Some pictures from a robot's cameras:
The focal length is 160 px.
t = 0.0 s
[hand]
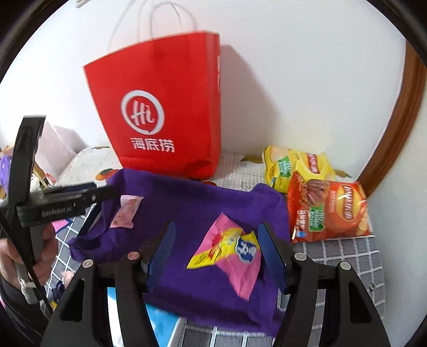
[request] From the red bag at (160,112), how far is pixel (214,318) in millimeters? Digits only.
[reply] 292
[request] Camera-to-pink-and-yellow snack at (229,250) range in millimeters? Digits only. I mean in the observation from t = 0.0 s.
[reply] 174
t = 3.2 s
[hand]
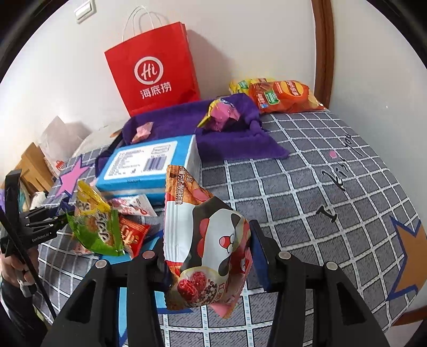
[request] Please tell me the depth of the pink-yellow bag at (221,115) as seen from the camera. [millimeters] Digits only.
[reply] 283
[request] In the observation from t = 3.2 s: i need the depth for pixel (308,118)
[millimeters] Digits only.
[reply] 330
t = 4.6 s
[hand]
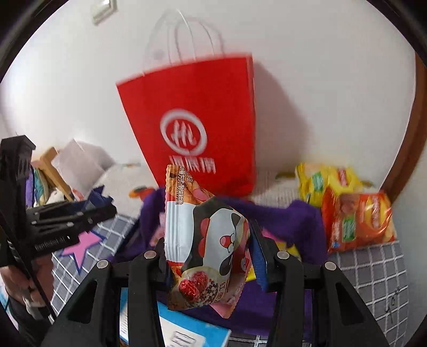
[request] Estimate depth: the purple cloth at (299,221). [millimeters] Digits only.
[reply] 249
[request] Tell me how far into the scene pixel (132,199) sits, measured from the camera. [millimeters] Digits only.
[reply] 383
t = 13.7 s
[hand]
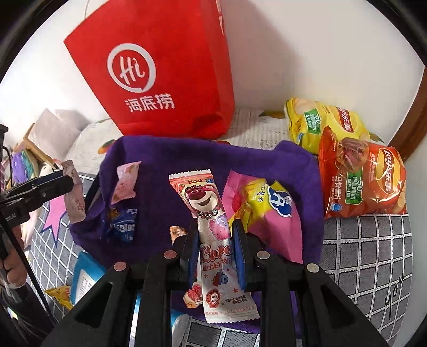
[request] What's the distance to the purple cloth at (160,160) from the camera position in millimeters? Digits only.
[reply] 249
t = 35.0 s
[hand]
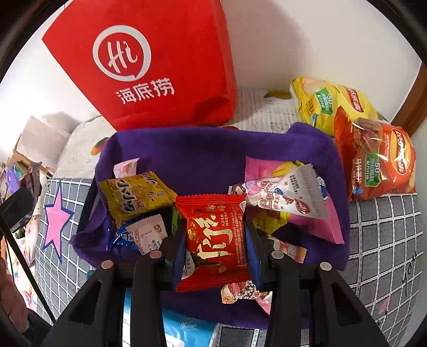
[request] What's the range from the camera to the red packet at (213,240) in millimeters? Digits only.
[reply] 101
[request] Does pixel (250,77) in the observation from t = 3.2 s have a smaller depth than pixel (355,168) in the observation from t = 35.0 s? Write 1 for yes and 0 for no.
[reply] 0
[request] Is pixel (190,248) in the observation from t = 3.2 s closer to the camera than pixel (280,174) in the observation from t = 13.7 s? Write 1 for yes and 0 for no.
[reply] 1
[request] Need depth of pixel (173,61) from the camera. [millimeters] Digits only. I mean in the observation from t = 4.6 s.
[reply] 264
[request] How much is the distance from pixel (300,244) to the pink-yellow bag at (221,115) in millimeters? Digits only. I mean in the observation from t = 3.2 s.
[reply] 244
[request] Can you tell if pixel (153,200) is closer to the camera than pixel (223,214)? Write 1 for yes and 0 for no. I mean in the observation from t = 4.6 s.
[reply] 0
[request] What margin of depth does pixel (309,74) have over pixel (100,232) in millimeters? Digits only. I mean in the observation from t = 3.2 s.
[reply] 300
